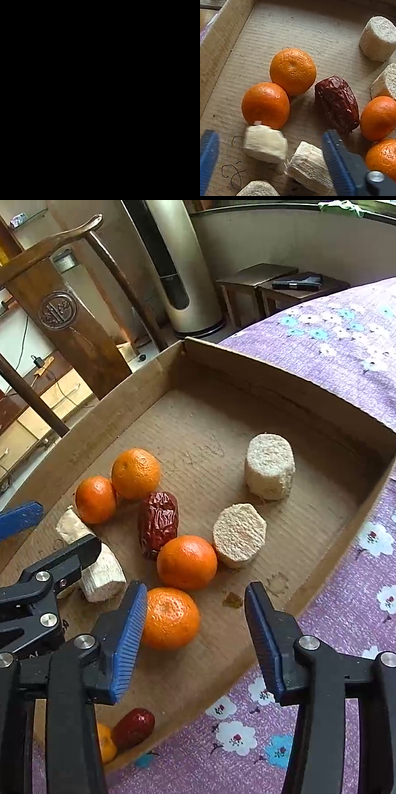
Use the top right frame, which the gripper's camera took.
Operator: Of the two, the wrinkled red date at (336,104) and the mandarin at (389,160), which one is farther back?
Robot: the wrinkled red date
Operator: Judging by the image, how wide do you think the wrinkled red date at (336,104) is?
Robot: 0.029 m
